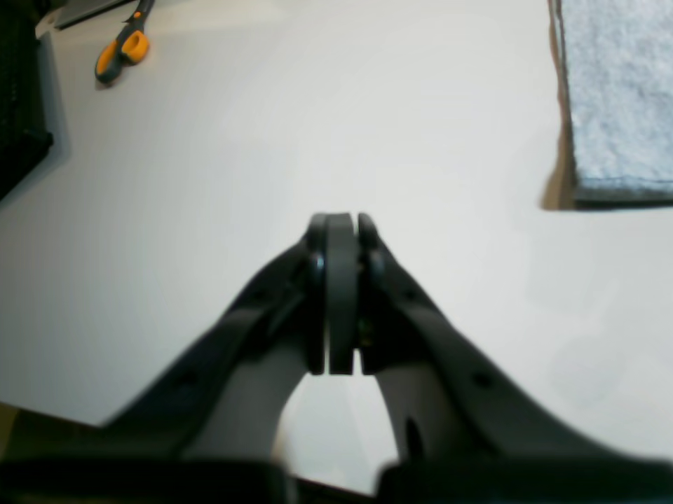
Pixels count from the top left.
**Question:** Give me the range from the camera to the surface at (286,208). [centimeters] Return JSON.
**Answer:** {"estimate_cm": 24.6}

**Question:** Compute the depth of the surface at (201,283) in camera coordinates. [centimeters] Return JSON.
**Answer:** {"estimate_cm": 24.8}

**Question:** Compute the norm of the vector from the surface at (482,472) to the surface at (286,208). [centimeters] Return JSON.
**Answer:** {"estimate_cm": 21.7}

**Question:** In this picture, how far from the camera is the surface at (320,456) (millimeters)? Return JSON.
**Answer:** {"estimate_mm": 171}

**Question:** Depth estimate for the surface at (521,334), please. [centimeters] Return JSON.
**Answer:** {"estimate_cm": 15.2}

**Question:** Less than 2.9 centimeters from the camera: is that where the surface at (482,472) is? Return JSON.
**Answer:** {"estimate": false}

